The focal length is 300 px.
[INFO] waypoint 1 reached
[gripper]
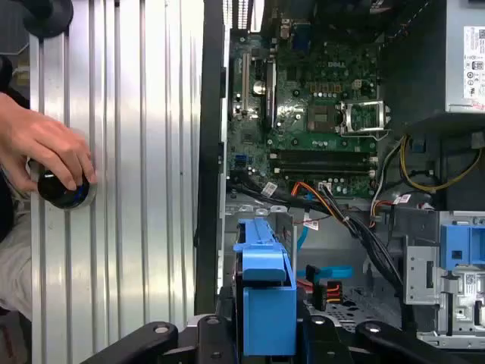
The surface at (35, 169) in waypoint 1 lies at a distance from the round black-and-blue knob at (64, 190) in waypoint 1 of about 59 millimetres.
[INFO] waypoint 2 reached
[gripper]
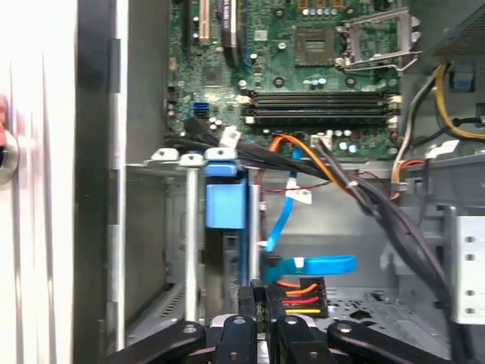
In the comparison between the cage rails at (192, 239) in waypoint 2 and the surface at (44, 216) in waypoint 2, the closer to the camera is the cage rails at (192, 239) in waypoint 2.
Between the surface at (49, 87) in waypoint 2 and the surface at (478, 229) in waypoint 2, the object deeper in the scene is the surface at (49, 87) in waypoint 2.
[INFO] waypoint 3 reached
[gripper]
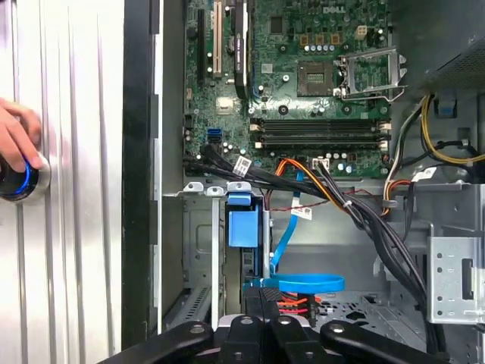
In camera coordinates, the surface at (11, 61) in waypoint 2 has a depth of 359 millimetres.
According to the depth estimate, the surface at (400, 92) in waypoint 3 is 333 millimetres from the camera.
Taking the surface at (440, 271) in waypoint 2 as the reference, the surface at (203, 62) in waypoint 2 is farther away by 123 millimetres.
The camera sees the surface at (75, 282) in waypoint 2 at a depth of 168 millimetres.
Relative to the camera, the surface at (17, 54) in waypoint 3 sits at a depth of 407 millimetres.
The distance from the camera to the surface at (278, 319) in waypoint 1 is 112 millimetres.
